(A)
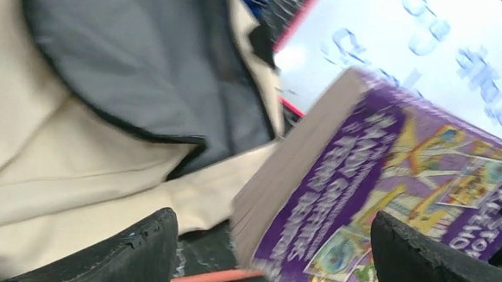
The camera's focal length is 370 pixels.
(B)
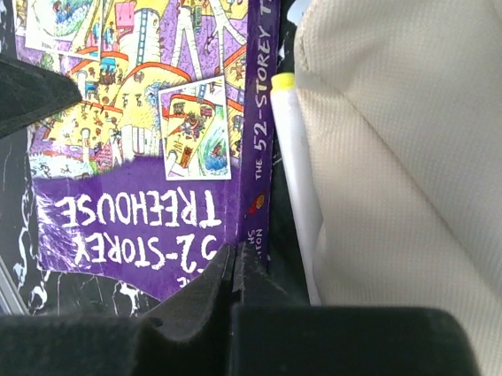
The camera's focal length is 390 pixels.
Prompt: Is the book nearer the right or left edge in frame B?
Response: left

